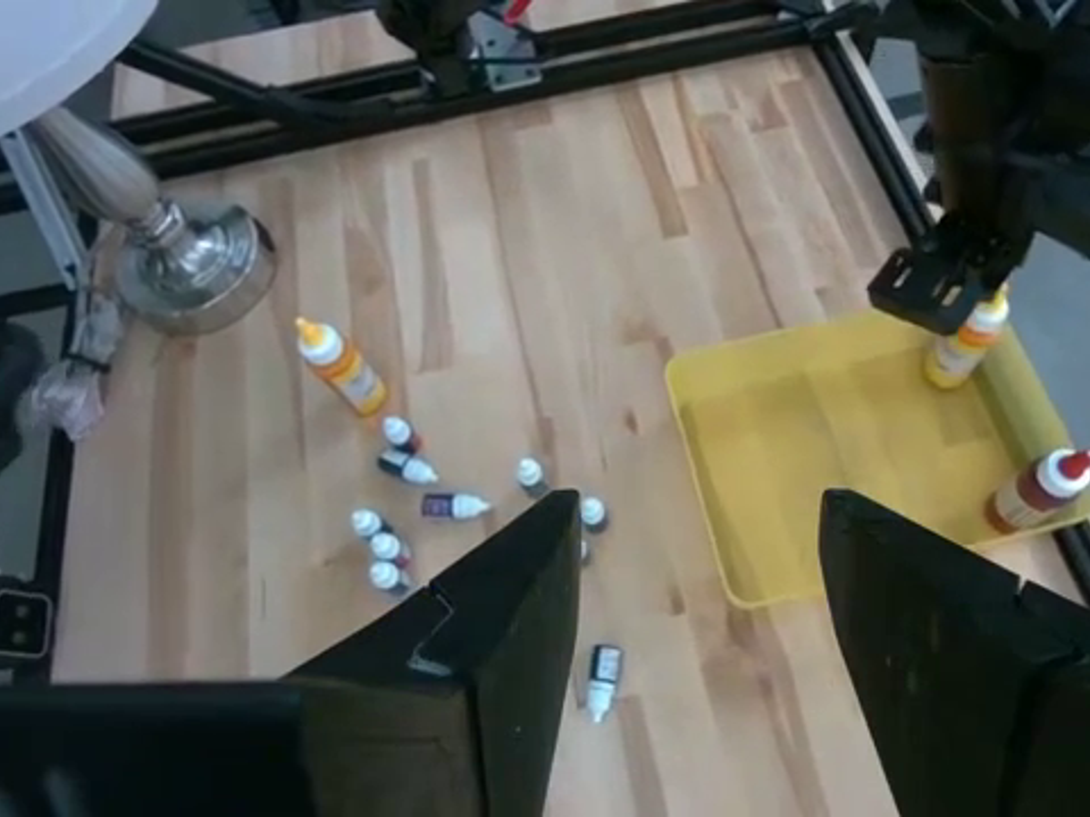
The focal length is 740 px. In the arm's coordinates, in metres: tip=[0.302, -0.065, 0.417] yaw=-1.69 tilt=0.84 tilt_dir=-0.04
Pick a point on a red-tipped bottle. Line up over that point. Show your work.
Red-tipped bottle: pixel (1050, 484)
Where the gripper would land: (715, 726)
Gap right in the image ≈ 0.214 m
Gap up in the image ≈ 0.132 m
Image right, in the arm's axes = (cos(yaw), sin(yaw)) = (cos(-1.69), sin(-1.69)) = (-0.119, -0.993)
Image up, in the arm's axes = (-sin(yaw), cos(yaw)) = (0.993, -0.119)
Move = gap right × image right + gap up × image up = 0.214 × (-0.119, -0.993) + 0.132 × (0.993, -0.119) = (0.106, -0.228) m
Target = tip + move = (0.302, -0.065) + (0.106, -0.228) = (0.408, -0.293) m
Length of the move = √(0.106² + (-0.228)²) = 0.251 m
Lined up before moving (within 0.02 m)? 0.251 ≥ 0.02, so no
